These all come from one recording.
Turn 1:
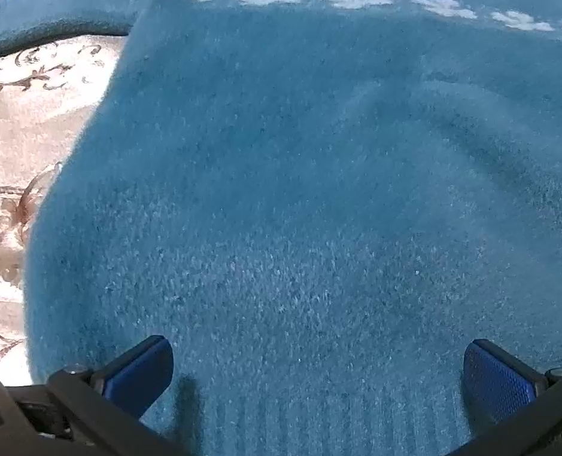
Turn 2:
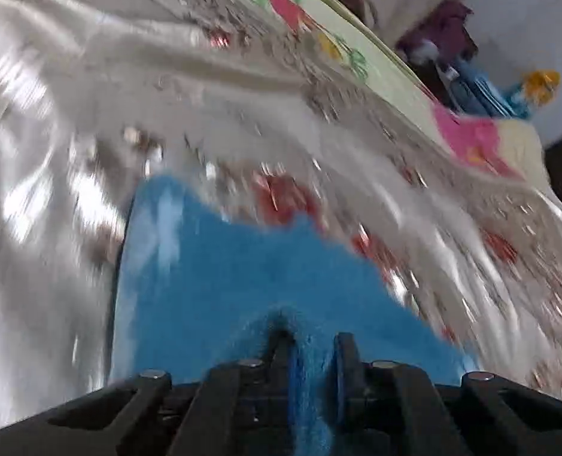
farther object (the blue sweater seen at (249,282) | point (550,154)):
point (550,154)
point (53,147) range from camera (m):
0.270
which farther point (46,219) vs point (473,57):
point (473,57)
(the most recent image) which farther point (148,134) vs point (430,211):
point (430,211)
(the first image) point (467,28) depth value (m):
0.291
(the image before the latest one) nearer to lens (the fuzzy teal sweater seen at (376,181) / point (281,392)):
point (281,392)
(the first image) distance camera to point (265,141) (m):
0.221
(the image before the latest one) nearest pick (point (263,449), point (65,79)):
point (263,449)
